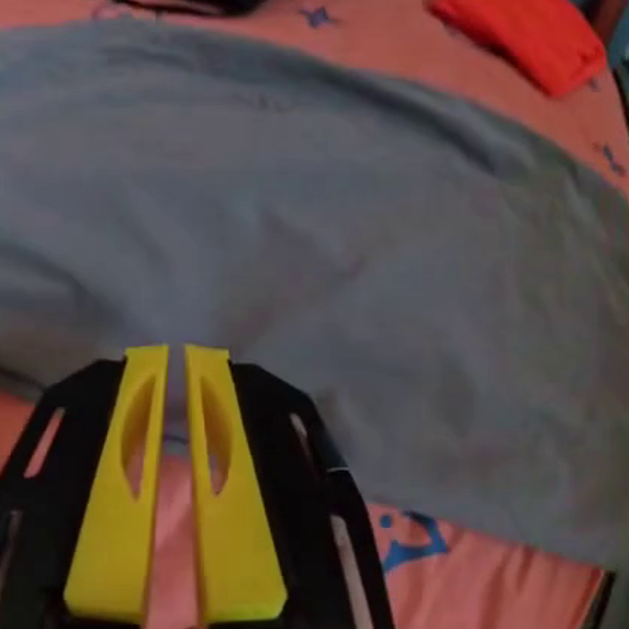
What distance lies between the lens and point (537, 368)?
29.1 centimetres

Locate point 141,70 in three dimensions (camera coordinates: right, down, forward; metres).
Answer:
(-0.137, -0.224, 0.324)

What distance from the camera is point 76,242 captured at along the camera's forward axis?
0.797ft

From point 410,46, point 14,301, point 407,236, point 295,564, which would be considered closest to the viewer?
point 295,564

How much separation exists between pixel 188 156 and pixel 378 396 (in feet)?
0.692

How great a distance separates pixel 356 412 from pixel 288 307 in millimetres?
74

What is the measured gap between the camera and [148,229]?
10.25 inches

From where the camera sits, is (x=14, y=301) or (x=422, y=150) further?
(x=422, y=150)

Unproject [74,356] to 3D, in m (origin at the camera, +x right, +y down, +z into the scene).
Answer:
(-0.138, 0.024, 0.217)

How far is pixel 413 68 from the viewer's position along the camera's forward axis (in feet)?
1.412

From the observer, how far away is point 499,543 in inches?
9.41

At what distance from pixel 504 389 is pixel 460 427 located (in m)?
0.045

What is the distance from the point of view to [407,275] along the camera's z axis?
292 mm

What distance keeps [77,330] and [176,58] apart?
270mm

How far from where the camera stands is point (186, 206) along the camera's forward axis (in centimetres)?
27.4

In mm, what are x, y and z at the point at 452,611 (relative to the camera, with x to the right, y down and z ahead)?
(96, 167, 216)

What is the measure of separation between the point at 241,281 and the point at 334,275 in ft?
0.199

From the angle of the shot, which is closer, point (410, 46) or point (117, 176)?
point (117, 176)

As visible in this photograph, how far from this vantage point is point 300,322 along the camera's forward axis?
259 mm

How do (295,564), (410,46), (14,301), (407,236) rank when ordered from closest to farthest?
(295,564) → (14,301) → (407,236) → (410,46)

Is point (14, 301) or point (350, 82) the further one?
point (350, 82)

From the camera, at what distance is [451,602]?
0.716ft

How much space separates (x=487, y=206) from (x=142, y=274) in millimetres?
276
